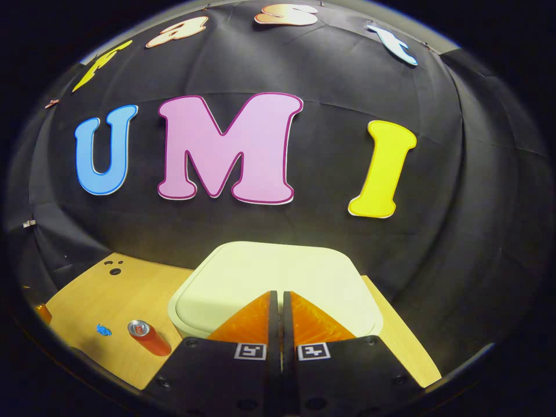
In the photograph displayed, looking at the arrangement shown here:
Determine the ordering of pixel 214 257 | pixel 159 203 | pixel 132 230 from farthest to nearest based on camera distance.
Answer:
pixel 132 230
pixel 159 203
pixel 214 257

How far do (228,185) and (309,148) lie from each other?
204mm

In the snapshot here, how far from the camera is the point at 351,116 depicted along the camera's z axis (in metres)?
0.36

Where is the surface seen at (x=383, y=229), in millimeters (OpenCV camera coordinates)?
(304, 65, 474)

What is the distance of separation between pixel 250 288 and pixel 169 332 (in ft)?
1.16

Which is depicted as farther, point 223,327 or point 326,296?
point 326,296

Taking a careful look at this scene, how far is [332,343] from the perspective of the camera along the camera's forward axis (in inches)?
2.45

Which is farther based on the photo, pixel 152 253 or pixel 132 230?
pixel 152 253

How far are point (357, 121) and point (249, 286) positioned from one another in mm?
426

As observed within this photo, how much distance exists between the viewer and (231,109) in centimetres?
34.7

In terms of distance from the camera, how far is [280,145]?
0.38 meters

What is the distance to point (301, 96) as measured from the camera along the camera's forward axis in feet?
1.11

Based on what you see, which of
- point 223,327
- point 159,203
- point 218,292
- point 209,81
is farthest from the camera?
point 159,203

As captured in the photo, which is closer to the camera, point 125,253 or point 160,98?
point 160,98

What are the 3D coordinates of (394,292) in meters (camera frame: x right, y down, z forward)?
(0.479, 0.386, 0.585)

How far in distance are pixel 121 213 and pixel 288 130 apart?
0.56 m

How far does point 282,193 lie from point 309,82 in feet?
1.01

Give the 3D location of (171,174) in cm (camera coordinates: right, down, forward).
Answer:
(-26.0, -9.6, 39.6)

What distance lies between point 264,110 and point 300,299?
38.9 centimetres

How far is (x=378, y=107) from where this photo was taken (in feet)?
1.12

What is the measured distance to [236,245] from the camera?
27.5cm

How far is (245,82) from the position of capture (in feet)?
1.06

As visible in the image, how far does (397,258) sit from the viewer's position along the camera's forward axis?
0.52 meters
